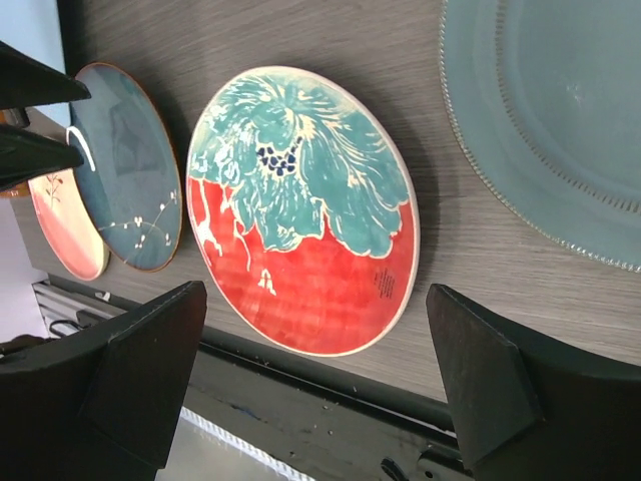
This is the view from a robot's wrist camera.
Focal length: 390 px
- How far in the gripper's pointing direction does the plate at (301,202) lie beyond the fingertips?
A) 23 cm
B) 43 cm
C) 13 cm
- C
